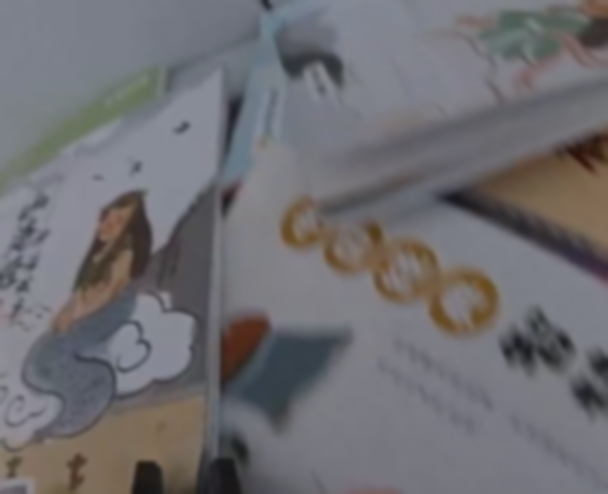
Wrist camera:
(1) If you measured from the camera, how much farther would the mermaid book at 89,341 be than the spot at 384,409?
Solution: 4.7 cm
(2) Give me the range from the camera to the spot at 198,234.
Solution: 17.5 cm
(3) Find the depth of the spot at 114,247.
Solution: 19.2 cm
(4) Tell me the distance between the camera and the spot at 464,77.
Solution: 15.6 cm
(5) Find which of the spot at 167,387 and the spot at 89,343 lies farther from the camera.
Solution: The spot at 89,343
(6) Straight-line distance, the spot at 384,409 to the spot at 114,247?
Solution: 12.7 cm
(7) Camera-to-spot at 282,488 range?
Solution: 11.2 cm
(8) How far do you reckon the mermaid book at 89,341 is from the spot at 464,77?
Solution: 15.5 cm
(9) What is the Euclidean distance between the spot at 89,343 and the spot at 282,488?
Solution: 9.0 cm
